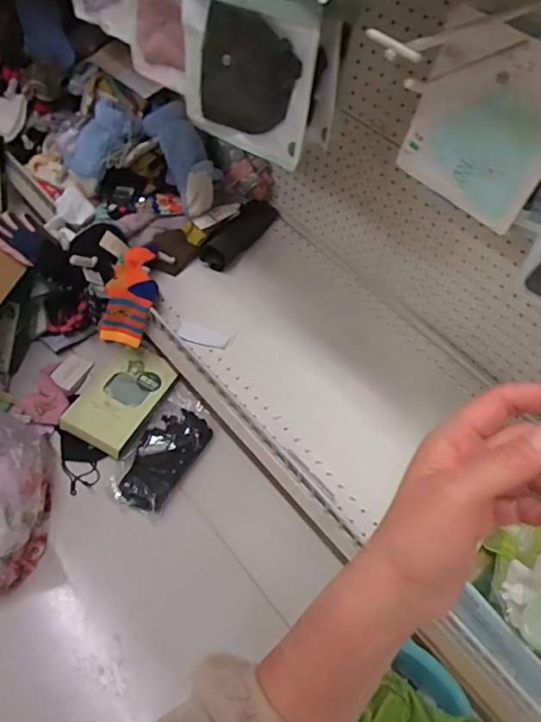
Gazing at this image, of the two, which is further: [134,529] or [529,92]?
[134,529]

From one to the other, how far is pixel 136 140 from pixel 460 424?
941mm

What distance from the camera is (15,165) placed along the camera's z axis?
1.180m

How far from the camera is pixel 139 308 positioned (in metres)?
0.961

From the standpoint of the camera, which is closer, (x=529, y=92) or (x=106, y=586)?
(x=529, y=92)

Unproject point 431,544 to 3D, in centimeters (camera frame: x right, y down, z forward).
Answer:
(7.6, 8.7, 25.6)

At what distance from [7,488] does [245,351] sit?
430 mm

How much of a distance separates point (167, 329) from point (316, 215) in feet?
1.276

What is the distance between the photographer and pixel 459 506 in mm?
254

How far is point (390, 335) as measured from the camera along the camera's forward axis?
0.984 m

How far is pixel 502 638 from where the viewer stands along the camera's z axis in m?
0.619

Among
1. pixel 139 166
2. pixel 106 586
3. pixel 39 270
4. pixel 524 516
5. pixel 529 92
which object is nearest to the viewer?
pixel 524 516

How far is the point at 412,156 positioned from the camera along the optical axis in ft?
1.970

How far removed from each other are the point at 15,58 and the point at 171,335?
28.90 inches

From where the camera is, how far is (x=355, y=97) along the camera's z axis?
87.2 cm

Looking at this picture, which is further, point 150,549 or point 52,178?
point 52,178

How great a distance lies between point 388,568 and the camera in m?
0.265

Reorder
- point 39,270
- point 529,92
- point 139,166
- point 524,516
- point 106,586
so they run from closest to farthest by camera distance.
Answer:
1. point 524,516
2. point 529,92
3. point 106,586
4. point 39,270
5. point 139,166

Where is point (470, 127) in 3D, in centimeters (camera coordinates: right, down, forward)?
(19.8, -23.1, 53.4)

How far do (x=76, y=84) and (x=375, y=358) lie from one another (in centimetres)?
81.3

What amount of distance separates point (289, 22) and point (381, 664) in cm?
53.5

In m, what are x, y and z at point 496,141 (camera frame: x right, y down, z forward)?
(0.220, -0.213, 0.525)

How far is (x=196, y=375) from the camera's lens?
0.903 metres
